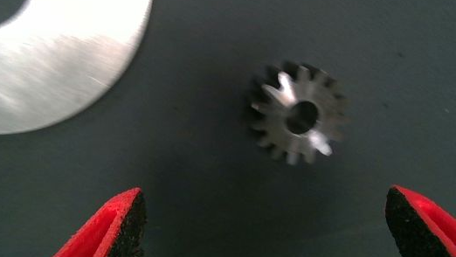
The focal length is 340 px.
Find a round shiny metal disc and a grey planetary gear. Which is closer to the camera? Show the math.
Round shiny metal disc: pixel (38, 66), depth ~ 13.6 cm
Grey planetary gear: pixel (300, 108), depth ~ 16.3 cm
Comparison: 13.6 < 16.3
Closer to the camera: round shiny metal disc
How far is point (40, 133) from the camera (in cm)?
15.2
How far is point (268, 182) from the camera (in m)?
0.17
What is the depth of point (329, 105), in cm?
16.1
